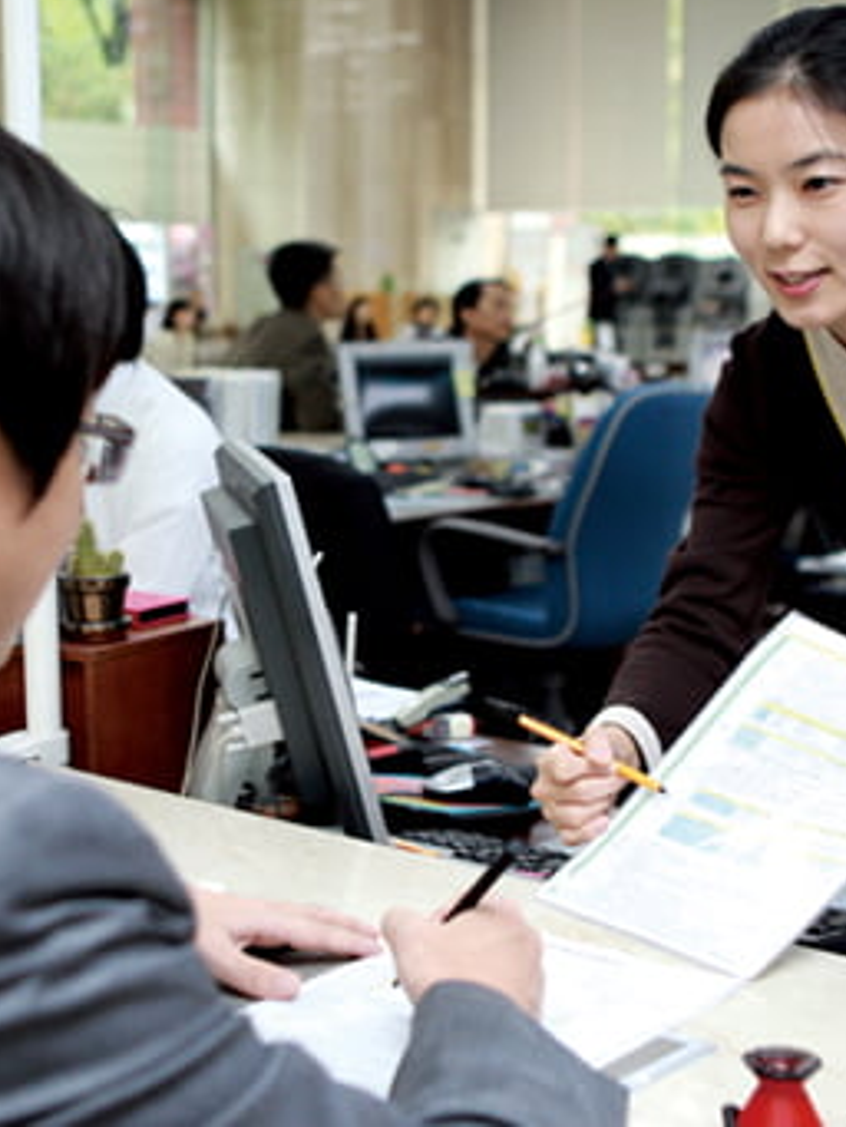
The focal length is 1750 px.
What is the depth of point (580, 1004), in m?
1.21
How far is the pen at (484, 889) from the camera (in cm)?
112.4
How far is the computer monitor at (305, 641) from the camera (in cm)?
169.2
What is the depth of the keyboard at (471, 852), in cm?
173.2
